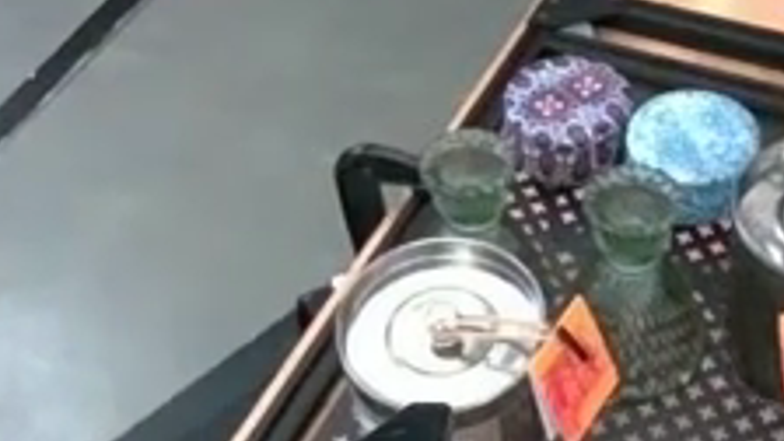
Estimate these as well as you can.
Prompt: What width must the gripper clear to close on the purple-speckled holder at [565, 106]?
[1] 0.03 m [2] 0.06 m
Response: 2

